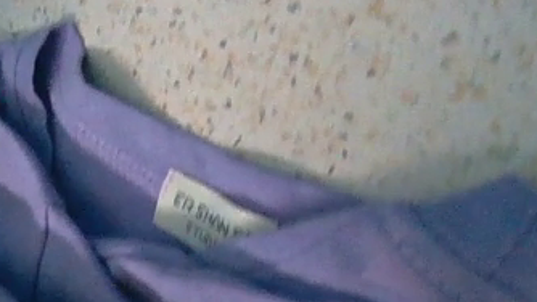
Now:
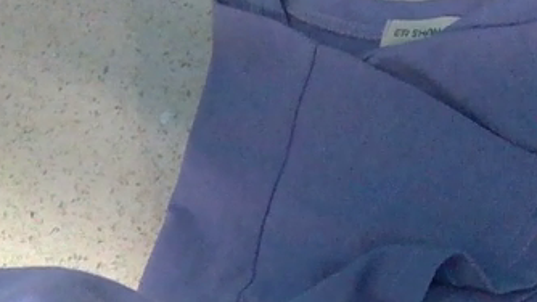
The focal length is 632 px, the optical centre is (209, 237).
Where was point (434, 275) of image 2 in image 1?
out of view
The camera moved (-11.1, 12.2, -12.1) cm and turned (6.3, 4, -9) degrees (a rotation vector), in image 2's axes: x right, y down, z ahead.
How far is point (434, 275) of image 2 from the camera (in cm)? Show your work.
Same point in image 1: out of view, so can't triangulate
Depth by eye ~ 24.9 cm
